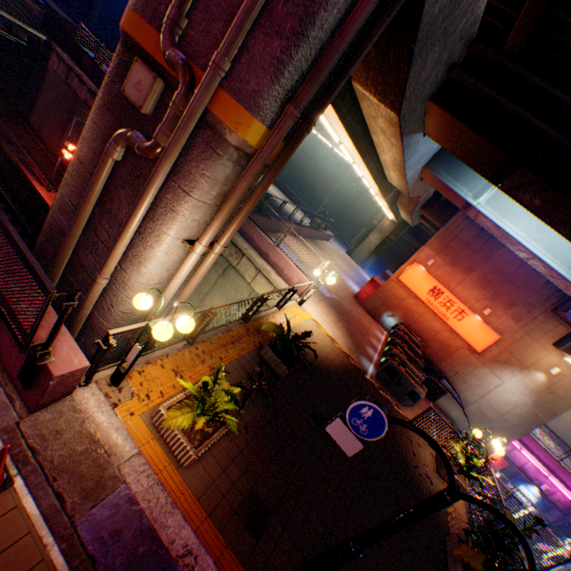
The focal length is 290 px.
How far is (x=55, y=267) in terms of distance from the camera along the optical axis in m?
5.58

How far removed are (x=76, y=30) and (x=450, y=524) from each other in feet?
127

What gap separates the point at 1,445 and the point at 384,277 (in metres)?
27.9

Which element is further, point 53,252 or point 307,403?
point 307,403

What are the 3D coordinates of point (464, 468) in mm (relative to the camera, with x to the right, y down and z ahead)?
(6168, 6322, 9844)

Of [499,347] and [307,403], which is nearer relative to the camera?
[307,403]

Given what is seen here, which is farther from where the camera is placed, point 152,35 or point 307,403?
point 307,403

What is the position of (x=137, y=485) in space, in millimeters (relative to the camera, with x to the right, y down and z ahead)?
(-2170, 2943, 4195)

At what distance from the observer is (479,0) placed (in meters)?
4.86

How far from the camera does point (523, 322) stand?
16797 mm

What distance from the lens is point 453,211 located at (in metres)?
20.7

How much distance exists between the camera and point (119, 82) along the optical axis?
16.0 ft

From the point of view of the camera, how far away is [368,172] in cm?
1196

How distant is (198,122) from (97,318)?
4230 mm

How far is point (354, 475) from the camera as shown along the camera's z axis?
7391 mm

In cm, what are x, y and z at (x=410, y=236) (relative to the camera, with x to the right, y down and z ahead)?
(1808, -701, 4119)

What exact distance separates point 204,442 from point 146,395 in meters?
1.42

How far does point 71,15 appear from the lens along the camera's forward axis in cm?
3253

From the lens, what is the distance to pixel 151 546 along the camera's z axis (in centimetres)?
384

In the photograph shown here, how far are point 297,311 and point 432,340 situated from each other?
37.4 ft

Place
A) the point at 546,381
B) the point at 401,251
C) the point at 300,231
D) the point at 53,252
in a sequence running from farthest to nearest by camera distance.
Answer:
the point at 401,251, the point at 300,231, the point at 546,381, the point at 53,252

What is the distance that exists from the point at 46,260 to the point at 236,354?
487cm

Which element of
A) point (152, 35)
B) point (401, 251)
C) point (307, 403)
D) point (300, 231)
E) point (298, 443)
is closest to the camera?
point (152, 35)
